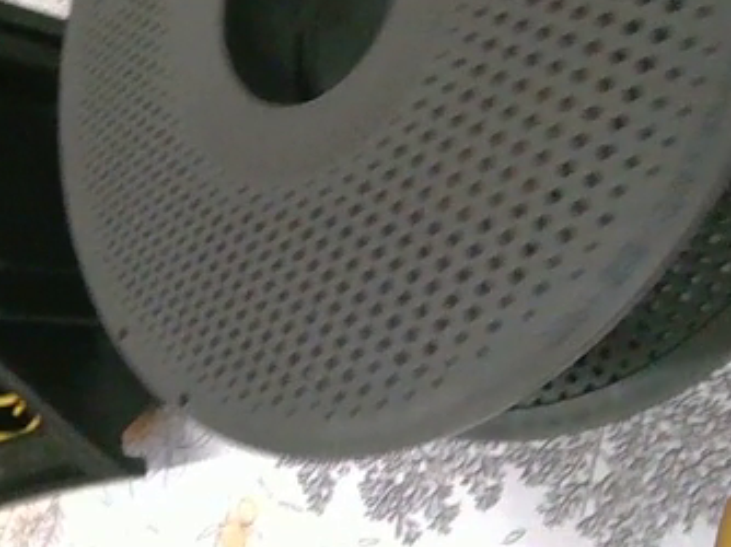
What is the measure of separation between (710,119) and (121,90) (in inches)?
5.99

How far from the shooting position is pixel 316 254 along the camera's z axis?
168 millimetres

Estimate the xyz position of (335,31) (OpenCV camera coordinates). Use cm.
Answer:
(-0.8, -6.2, 21.5)

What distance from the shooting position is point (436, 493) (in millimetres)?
227

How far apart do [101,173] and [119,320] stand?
0.135ft

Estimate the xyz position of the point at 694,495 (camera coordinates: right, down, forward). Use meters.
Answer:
(0.067, 0.045, 0.185)

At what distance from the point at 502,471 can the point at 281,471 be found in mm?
77

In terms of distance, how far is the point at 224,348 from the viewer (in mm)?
184

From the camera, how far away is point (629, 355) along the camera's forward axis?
0.635 feet

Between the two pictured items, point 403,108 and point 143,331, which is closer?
point 403,108

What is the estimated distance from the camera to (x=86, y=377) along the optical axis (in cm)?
26.7

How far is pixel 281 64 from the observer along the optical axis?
210 millimetres

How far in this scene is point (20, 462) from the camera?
291mm

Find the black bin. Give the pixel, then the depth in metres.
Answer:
(49,454), 0.281 metres

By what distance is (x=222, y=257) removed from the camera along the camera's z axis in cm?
18.7

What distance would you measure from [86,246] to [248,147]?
0.222 feet

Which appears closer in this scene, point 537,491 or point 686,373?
point 686,373
